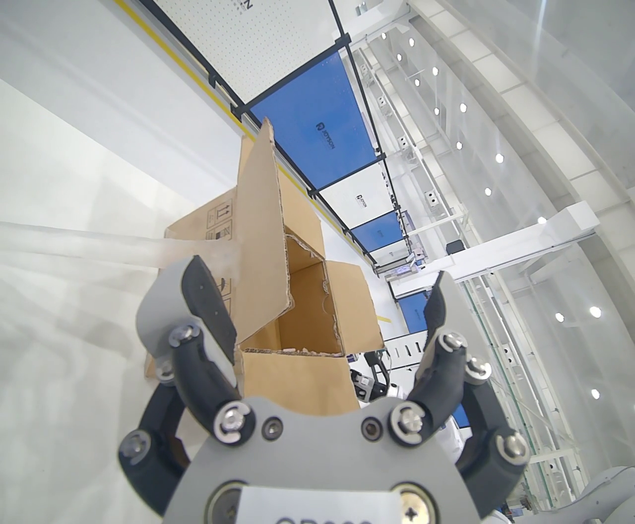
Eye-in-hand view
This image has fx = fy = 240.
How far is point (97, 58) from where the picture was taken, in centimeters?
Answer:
100.1 cm.
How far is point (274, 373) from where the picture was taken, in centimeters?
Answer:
28.1 cm.
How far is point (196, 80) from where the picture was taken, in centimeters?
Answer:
170.5 cm.
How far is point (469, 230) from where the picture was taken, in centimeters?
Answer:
616.3 cm.
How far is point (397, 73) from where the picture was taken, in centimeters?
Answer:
681.4 cm.
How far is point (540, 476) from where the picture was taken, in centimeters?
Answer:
520.6 cm.
